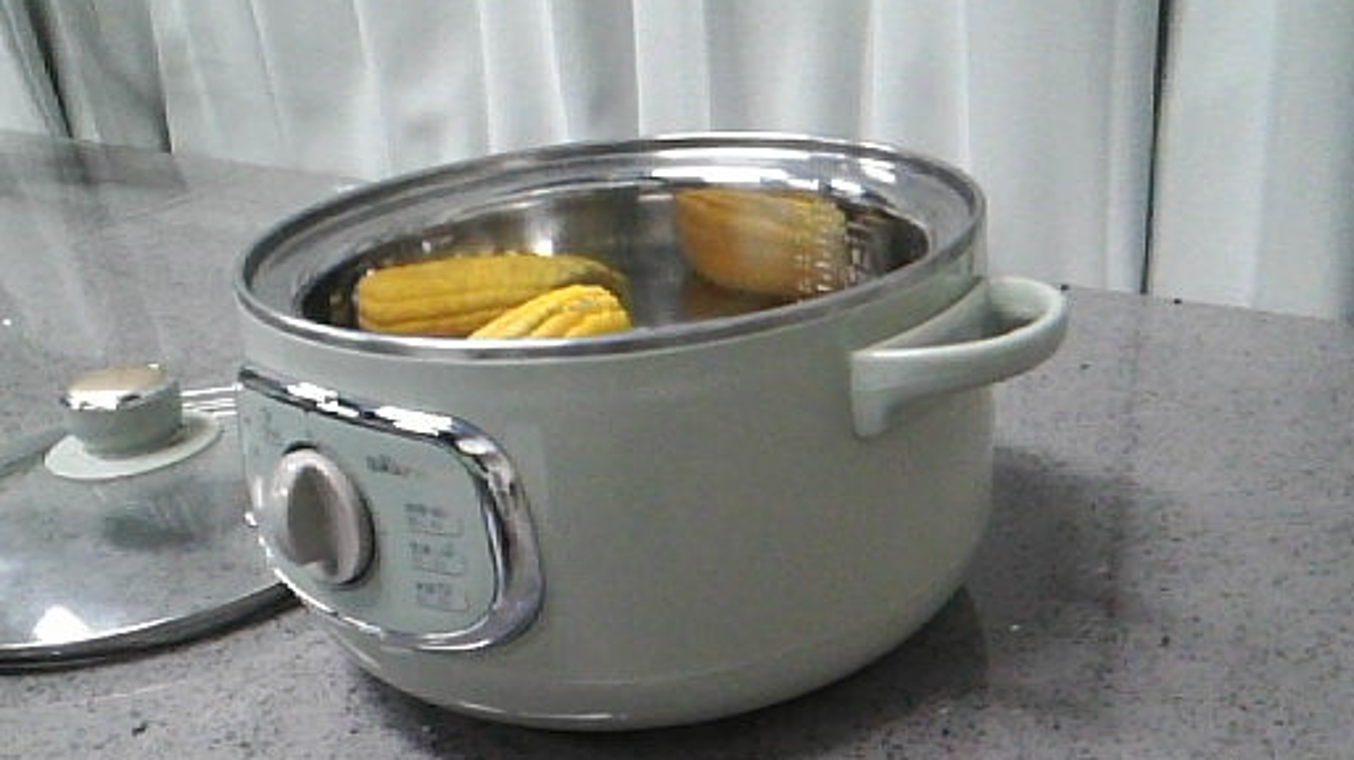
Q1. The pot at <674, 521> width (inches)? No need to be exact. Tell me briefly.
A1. The pot at <674, 521> measures 9 in across.

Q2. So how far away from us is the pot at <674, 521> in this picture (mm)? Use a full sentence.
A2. Along the camera's viewing axis, the pot at <674, 521> is 344 mm out.

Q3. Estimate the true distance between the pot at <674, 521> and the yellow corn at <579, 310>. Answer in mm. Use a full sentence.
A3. A string stretched from the pot at <674, 521> to the yellow corn at <579, 310> would measure 162 mm.

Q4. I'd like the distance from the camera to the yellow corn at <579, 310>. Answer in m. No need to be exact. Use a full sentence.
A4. From the viewpoint of this photo, the yellow corn at <579, 310> is 0.48 m away.

